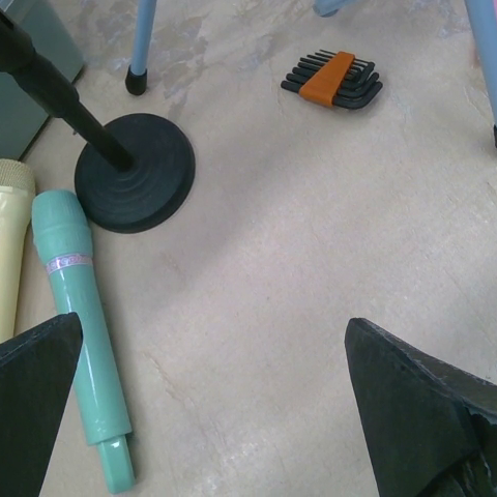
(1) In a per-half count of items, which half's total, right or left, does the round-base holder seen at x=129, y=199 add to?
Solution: left
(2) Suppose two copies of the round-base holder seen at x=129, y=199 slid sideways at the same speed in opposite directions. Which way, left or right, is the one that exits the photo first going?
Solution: left
